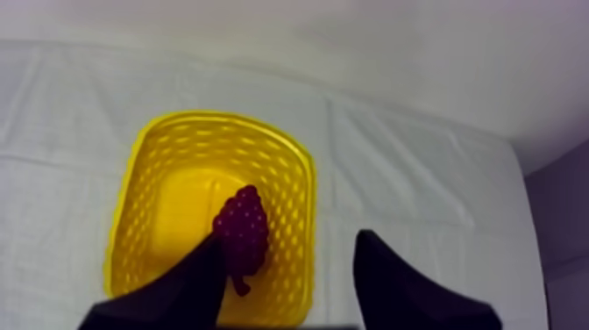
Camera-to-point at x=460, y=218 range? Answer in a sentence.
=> Its depth is about 50.7 cm.
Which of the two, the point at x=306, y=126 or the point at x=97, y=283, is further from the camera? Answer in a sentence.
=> The point at x=306, y=126 sits farther back.
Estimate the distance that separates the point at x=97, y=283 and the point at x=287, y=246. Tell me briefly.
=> Somewhere around 21.4 cm.
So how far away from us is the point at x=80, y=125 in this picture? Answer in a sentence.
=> Its depth is about 36.4 cm.
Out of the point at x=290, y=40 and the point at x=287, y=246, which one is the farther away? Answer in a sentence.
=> The point at x=290, y=40 is more distant.
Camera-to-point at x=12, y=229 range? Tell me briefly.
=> About 28.4 cm.
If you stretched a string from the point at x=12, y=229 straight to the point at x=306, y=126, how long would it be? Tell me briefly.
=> About 41.3 cm apart.
